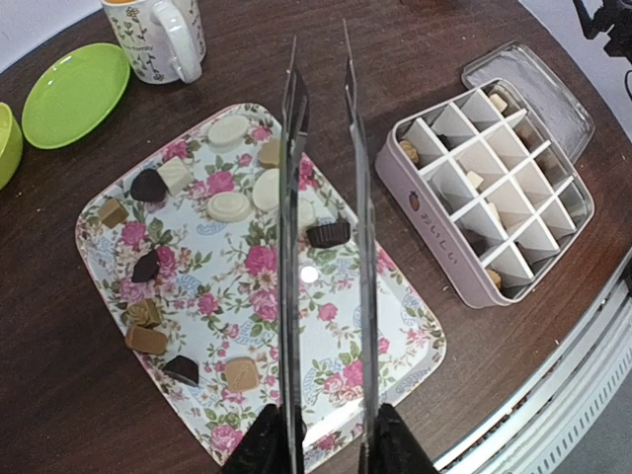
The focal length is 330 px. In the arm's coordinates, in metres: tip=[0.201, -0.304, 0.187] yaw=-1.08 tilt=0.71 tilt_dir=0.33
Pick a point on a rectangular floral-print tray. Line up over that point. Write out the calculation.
Rectangular floral-print tray: at (213, 288)
Going straight down, the gripper lands at: (299, 368)
Offset right in the image ≈ -0.071 m
Offset up in the image ≈ 0.063 m
Image right, in the arm's axes = (cos(yaw), sin(yaw)) = (cos(-1.08), sin(-1.08)) = (0.471, -0.882)
Image up, in the arm's axes = (-sin(yaw), cos(yaw)) = (0.882, 0.471)
Move = offset right · image right + offset up · image up = -0.071 · (0.471, -0.882) + 0.063 · (0.882, 0.471) = (0.022, 0.092) m
Goal = tip + move = (0.201, -0.304) + (0.022, 0.092) = (0.223, -0.212) m
Distance to move = √(0.022² + 0.092²) = 0.095 m
Lined up to begin with (within 0.02 m)? 0.095 ≥ 0.02, so no
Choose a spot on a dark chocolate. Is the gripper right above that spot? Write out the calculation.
Dark chocolate: at (148, 266)
Going straight down, the gripper lands at: (299, 368)
Offset right in the image ≈ -0.127 m
Offset up in the image ≈ 0.077 m
Image right, in the arm's axes = (cos(yaw), sin(yaw)) = (cos(-1.08), sin(-1.08)) = (0.471, -0.882)
Image up, in the arm's axes = (-sin(yaw), cos(yaw)) = (0.882, 0.471)
Move = offset right · image right + offset up · image up = -0.127 · (0.471, -0.882) + 0.077 · (0.882, 0.471) = (0.008, 0.148) m
Goal = tip + move = (0.201, -0.304) + (0.008, 0.148) = (0.209, -0.156) m
Distance to move = √(0.008² + 0.148²) = 0.148 m
Lined up (within 0.02 m)? 0.148 ≥ 0.02, so no
